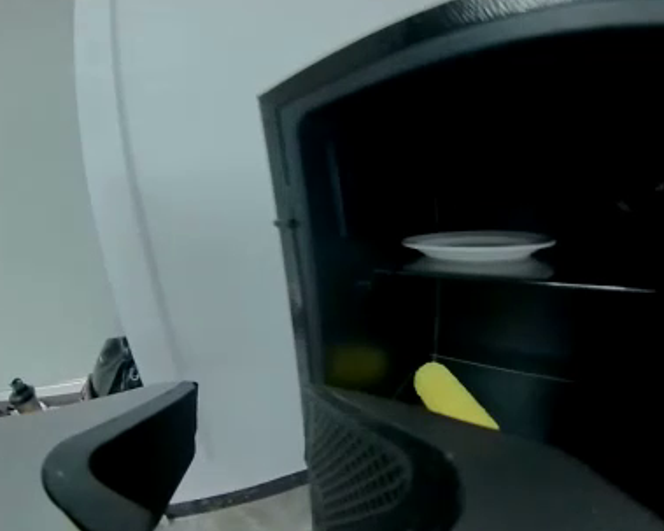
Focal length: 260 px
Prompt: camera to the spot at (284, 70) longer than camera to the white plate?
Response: yes

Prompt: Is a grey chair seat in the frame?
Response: no

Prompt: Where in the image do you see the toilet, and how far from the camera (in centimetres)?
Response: I can't find the toilet in this picture.

